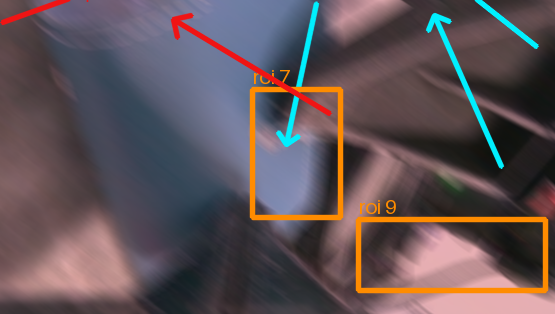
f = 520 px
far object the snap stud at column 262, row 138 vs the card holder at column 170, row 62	the snap stud
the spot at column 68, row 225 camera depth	129mm
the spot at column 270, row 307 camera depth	77mm
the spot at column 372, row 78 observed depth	130mm
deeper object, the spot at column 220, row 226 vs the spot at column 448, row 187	the spot at column 448, row 187
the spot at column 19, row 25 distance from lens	96mm
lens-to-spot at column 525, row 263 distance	416mm
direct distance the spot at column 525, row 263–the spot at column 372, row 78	351mm
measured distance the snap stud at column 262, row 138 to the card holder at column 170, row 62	43mm
